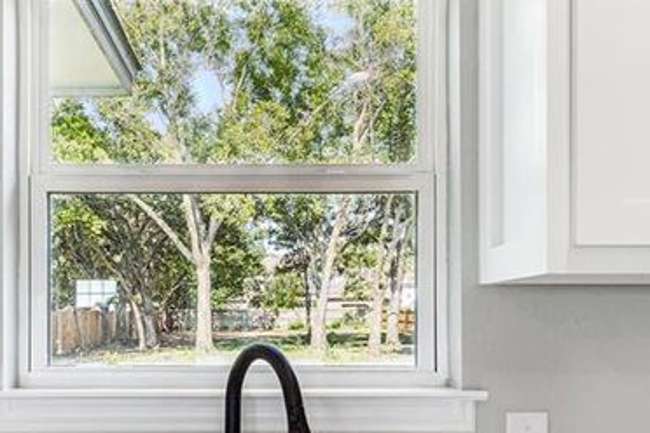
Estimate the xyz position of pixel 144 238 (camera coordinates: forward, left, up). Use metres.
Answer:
(1.70, 0.37, -0.05)

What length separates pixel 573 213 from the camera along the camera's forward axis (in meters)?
1.29

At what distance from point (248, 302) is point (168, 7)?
62cm

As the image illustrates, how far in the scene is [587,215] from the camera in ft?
4.23

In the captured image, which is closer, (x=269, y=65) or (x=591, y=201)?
(x=591, y=201)

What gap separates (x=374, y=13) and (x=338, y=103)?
0.20 meters

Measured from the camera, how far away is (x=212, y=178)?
1706 millimetres

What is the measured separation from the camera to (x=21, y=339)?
63.6 inches

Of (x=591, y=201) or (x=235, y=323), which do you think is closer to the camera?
(x=591, y=201)

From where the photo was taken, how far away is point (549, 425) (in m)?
1.60

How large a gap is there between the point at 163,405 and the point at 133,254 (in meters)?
0.33

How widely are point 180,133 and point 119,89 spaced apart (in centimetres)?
16

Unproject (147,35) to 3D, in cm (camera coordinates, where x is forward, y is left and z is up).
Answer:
(175, 37, 37)

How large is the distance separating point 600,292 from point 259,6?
0.87 meters

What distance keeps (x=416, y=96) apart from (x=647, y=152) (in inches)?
22.0

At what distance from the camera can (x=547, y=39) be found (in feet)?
4.33

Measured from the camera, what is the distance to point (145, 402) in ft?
5.07

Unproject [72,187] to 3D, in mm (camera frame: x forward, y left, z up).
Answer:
(1678, 509, 57)

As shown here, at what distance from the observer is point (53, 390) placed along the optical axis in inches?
61.1

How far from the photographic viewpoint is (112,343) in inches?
66.0
